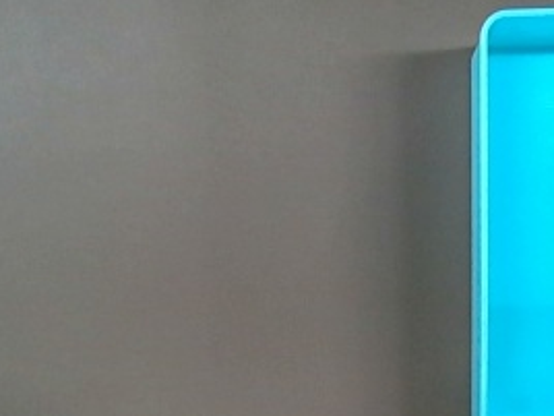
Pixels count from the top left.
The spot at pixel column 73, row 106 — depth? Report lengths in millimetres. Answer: Approximately 593 mm.
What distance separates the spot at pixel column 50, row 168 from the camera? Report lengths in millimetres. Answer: Approximately 598 mm.
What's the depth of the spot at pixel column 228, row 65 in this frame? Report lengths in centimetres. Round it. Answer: Approximately 58 cm.
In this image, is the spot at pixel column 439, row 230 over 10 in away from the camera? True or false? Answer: True.
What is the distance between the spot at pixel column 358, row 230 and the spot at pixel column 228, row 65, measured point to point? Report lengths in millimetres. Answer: Approximately 151 mm.
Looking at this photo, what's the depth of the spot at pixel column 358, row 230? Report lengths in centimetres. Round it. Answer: Approximately 58 cm.
